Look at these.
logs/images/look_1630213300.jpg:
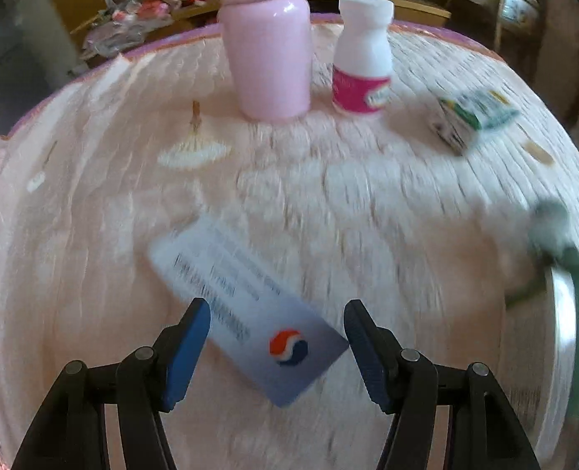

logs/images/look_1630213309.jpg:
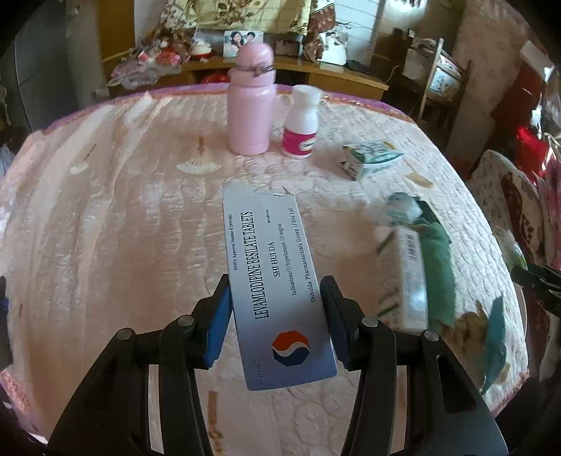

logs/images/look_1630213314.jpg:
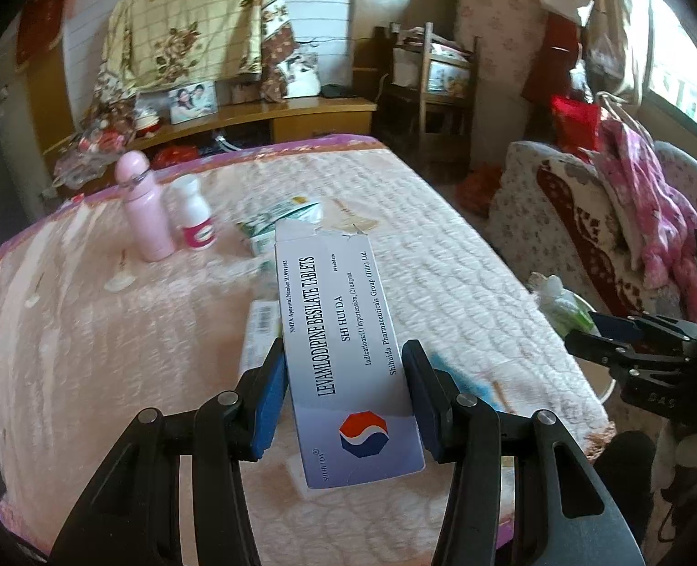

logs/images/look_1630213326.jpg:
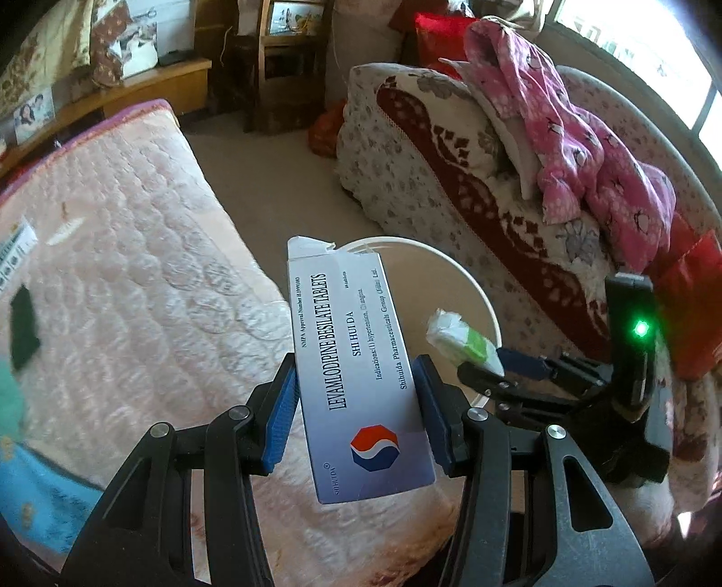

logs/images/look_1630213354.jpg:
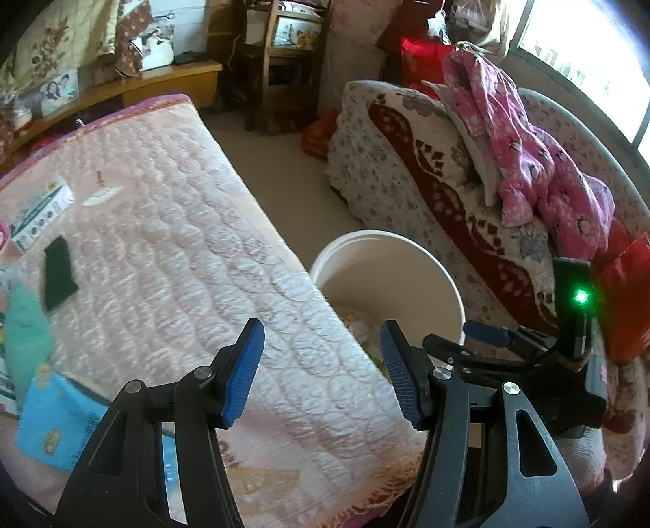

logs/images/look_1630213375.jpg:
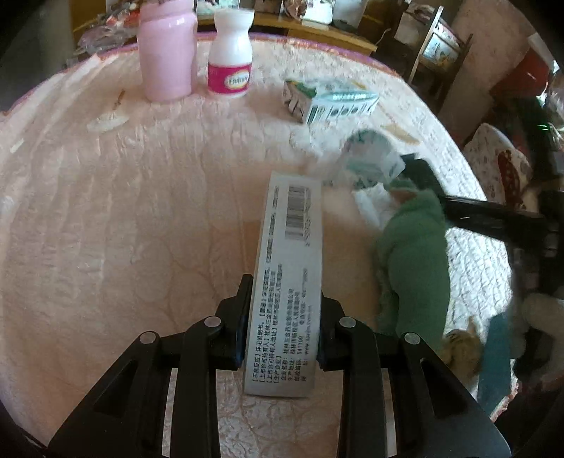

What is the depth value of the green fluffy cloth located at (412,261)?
Approximately 0.105m

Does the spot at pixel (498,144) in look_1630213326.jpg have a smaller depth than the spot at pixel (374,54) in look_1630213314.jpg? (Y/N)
Y

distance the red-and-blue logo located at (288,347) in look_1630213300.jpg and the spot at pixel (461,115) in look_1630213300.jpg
Approximately 0.208m

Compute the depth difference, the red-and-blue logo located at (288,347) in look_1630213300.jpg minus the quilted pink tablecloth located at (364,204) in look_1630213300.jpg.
Approximately -0.038m

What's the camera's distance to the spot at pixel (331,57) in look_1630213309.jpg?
Approximately 1.121m

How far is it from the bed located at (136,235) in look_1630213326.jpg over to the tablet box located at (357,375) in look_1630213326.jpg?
Approximately 0.258m

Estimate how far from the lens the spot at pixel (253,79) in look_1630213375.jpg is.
Approximately 0.245m

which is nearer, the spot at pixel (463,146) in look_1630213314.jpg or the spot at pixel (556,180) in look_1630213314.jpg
The spot at pixel (556,180) in look_1630213314.jpg

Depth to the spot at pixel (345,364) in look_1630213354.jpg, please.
Approximately 0.196m

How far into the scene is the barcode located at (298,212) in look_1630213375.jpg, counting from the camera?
Approximately 0.096m

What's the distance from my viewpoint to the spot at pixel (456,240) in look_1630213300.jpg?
Approximately 0.145m

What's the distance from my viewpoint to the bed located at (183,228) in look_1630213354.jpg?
Approximately 0.237m

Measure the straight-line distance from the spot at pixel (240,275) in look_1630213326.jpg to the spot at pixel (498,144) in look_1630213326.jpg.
Approximately 0.606m

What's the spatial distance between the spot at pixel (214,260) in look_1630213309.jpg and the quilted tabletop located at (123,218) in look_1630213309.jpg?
Approximately 0.138m

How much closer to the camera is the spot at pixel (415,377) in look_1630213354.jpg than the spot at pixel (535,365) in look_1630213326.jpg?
0.114m

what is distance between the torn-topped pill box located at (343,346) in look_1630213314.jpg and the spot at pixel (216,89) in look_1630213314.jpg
Approximately 1.661m

